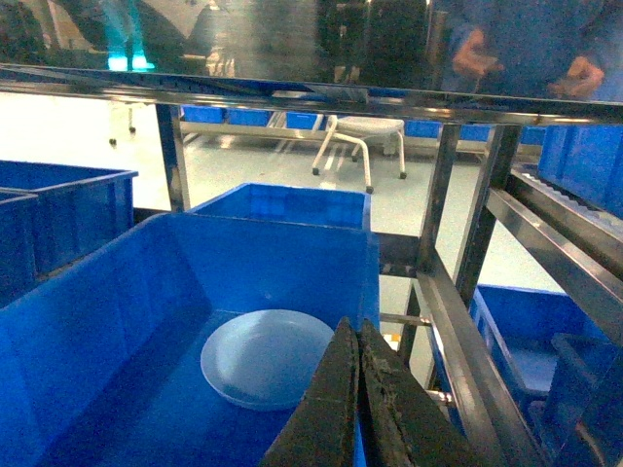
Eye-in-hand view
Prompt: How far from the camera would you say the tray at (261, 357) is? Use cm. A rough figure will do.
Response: Around 54 centimetres.

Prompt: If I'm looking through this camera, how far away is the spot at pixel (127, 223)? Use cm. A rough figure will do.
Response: Around 107 centimetres.

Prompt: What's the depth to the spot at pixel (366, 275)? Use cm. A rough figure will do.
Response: Around 43 centimetres.

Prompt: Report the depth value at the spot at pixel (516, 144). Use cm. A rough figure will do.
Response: Around 81 centimetres.

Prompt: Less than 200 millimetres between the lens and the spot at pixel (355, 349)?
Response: Yes.

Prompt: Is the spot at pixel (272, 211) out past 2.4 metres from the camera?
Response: No.

